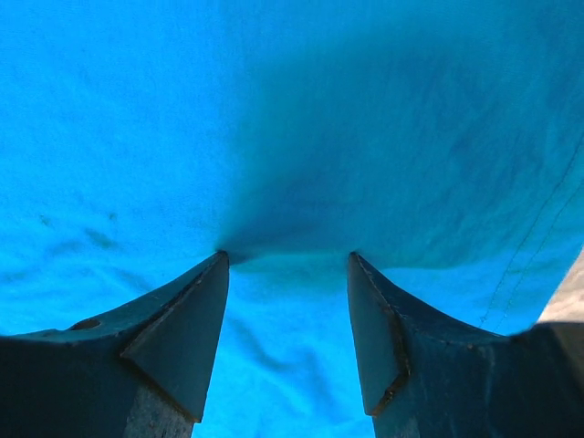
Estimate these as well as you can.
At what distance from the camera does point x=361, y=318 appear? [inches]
About 4.4 inches.
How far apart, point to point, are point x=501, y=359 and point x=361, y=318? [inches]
About 2.8 inches.
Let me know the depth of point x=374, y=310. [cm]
About 9.3 centimetres.
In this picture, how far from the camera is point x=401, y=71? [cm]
About 10.4 centimetres.
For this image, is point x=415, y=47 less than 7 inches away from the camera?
Yes.
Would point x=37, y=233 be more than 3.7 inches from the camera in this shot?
Yes.
